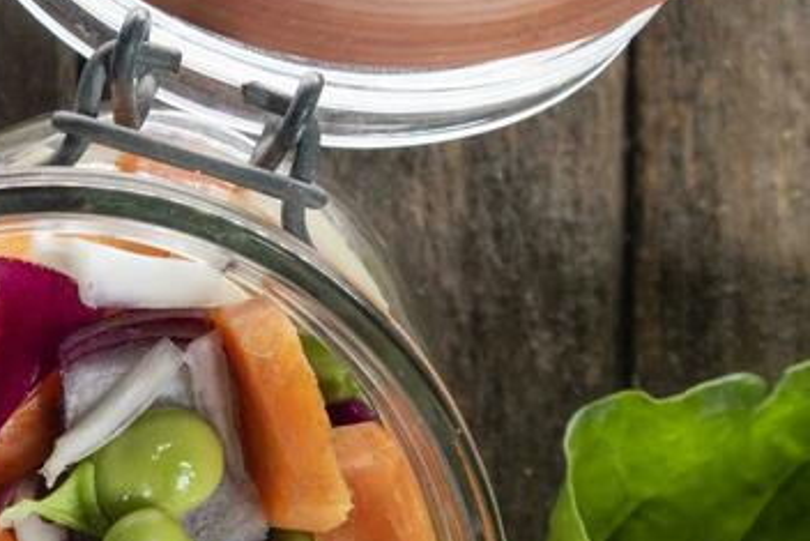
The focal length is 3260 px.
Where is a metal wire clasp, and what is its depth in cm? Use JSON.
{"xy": [132, 104], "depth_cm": 37.0}
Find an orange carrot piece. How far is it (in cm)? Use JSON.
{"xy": [281, 420], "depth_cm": 36.7}
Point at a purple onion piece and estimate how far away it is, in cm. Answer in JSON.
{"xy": [5, 353], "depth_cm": 36.8}
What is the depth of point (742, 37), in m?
0.455
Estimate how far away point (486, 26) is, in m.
0.372
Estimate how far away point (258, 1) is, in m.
0.368
